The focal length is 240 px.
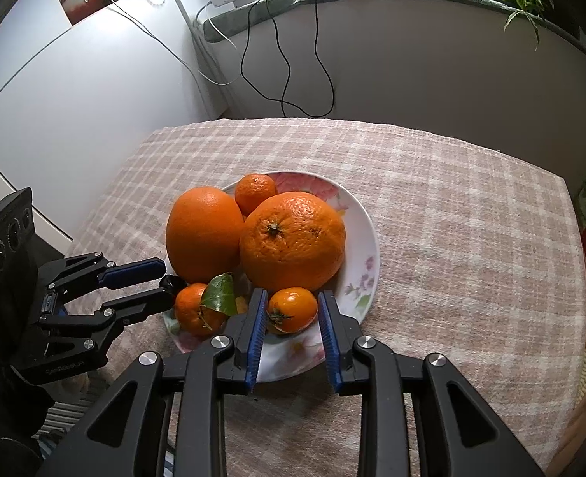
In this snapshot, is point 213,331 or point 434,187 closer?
point 213,331

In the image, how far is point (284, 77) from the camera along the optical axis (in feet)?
1.707

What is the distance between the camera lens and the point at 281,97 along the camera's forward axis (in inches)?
22.83

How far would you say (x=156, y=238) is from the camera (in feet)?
0.886

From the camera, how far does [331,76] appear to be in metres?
0.488

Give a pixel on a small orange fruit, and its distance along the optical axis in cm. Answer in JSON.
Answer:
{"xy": [293, 308], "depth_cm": 12.7}

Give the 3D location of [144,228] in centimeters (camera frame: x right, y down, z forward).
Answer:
(-20.5, -1.3, 28.7)

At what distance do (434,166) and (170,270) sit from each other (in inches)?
11.11

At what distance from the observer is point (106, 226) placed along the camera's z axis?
328mm

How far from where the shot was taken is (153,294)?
138 millimetres

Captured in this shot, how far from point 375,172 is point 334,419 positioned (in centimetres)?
22.6

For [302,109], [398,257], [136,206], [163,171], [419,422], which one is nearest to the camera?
[419,422]

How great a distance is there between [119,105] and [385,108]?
0.655 meters

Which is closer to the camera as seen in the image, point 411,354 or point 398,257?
point 411,354

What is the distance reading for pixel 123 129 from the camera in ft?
1.412

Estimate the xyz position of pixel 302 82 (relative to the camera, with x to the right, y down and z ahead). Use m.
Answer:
(0.026, -0.400, 0.523)

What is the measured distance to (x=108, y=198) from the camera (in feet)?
1.254

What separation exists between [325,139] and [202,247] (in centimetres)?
20.7
